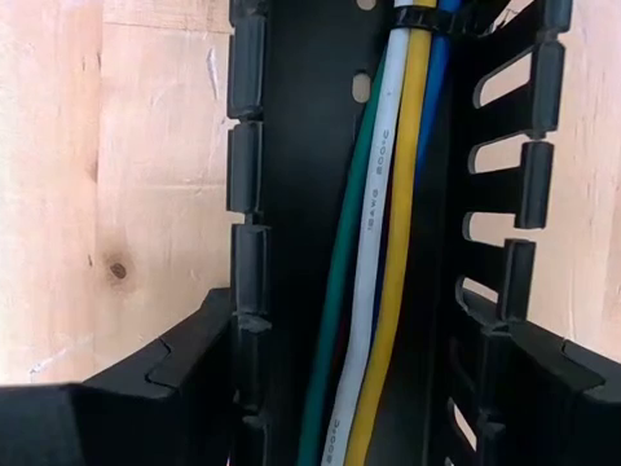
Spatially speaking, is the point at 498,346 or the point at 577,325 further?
the point at 577,325

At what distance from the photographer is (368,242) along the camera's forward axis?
88 mm

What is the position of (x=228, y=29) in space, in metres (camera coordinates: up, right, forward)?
(0.043, -0.017, 0.088)

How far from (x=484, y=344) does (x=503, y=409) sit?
0.039 ft

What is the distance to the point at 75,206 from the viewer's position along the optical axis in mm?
89

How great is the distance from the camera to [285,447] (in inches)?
3.81

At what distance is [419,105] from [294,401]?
0.231 ft

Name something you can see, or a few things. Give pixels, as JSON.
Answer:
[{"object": "cables", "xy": [377, 233]}]

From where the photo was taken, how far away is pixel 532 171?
0.234 ft

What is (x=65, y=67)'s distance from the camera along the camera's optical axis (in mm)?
86

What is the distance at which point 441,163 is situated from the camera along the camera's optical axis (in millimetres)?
94

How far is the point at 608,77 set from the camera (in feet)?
0.309

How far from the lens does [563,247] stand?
9.7cm

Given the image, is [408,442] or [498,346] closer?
[498,346]

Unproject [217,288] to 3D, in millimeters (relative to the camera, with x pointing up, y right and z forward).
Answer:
(-12, -20, 93)

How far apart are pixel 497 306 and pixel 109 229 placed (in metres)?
0.081

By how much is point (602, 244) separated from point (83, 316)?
0.394 ft
